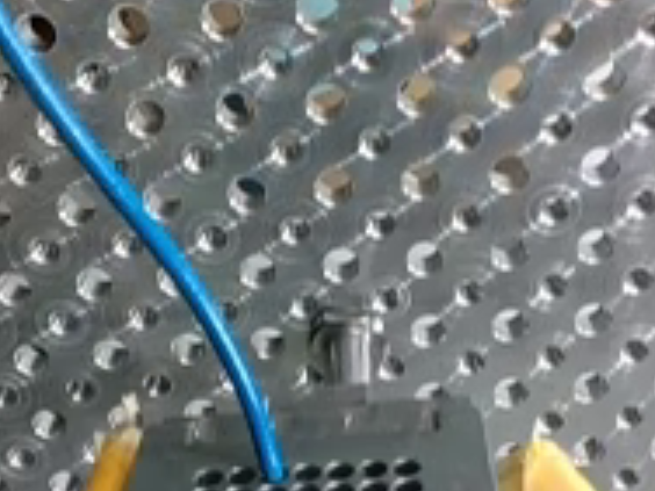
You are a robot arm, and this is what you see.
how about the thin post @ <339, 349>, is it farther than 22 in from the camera No
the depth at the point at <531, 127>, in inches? Depth: 9.3 in.
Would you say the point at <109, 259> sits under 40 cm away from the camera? Yes
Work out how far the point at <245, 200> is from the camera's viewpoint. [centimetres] 24.6 cm.
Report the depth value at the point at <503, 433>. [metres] It's roughly 0.272 m from the lens.
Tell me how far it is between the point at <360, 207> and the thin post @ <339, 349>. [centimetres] About 3.6 cm, straight-line.
